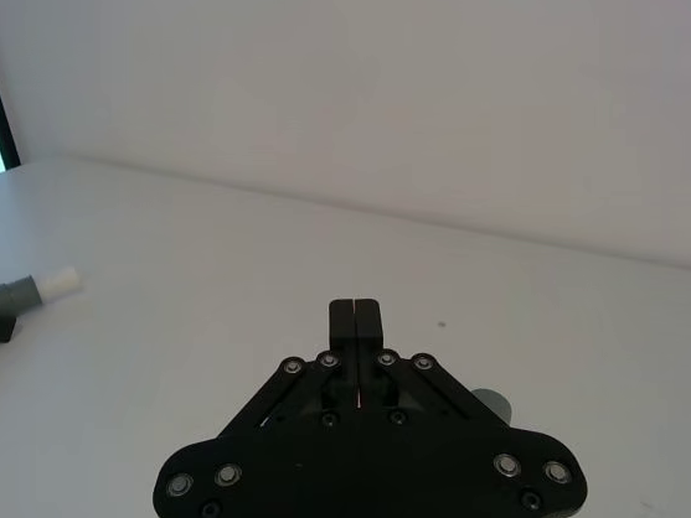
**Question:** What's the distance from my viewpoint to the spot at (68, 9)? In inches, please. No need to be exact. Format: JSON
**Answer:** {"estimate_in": 26}

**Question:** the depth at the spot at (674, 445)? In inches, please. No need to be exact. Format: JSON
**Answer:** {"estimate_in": 12}

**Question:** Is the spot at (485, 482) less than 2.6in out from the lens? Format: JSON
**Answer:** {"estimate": false}

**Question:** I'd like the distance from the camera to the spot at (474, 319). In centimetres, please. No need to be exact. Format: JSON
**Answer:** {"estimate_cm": 41}

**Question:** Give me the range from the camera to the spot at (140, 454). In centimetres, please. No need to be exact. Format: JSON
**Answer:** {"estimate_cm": 29}

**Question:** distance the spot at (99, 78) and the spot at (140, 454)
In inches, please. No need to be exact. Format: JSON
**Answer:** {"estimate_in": 24}

